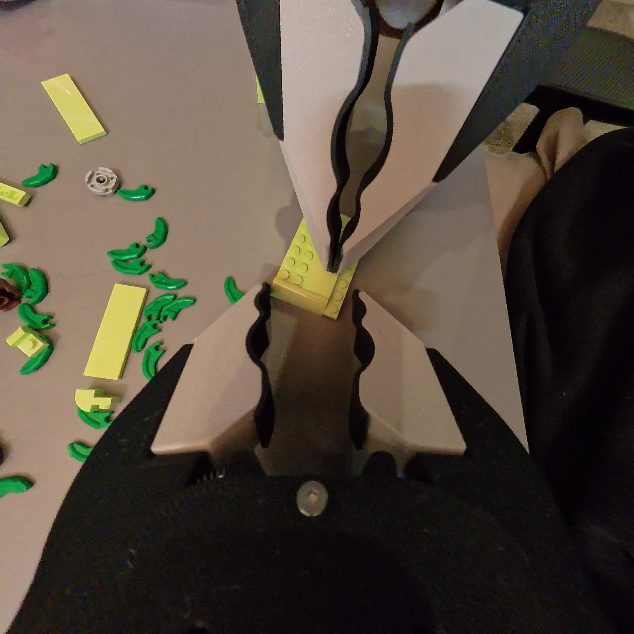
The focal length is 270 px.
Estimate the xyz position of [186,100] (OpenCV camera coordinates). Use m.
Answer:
(-0.086, -0.143, 0.175)

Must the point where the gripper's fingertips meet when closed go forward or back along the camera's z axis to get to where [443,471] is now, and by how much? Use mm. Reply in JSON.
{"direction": "back", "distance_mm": 94}

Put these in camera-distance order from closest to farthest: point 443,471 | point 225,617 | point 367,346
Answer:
point 225,617
point 443,471
point 367,346

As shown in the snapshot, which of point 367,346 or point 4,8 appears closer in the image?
point 367,346

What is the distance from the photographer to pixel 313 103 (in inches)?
3.40

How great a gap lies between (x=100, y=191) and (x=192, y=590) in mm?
188

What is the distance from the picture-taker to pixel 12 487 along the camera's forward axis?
0.116 metres

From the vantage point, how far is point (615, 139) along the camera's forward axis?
19.7cm

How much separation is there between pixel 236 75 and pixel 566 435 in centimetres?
30.0

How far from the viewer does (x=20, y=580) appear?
0.112 m

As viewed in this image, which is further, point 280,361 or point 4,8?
point 4,8

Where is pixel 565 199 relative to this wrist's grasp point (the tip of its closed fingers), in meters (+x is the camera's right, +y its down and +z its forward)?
(0.171, -0.066, 0.030)

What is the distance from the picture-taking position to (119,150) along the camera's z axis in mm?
162

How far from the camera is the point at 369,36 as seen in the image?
7.3cm

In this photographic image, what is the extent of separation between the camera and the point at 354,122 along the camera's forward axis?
0.187 meters

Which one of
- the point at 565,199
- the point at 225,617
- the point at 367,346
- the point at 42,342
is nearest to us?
the point at 225,617

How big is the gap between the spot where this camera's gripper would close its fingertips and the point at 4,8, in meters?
0.278

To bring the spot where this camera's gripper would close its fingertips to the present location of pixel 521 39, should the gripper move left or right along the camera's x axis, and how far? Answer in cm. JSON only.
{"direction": "right", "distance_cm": 5.1}

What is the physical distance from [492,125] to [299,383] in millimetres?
128

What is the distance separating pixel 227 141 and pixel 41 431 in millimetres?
188

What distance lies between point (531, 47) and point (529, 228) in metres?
0.157

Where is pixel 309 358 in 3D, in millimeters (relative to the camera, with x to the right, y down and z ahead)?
(-4, 23, 147)

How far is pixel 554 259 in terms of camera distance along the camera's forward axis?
16.8 cm

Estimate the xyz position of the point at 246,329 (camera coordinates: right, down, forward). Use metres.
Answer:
(-0.027, 0.005, 0.101)

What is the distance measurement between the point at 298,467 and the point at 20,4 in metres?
0.341

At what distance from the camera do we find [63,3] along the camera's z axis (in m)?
0.180

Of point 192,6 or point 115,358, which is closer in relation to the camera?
point 115,358
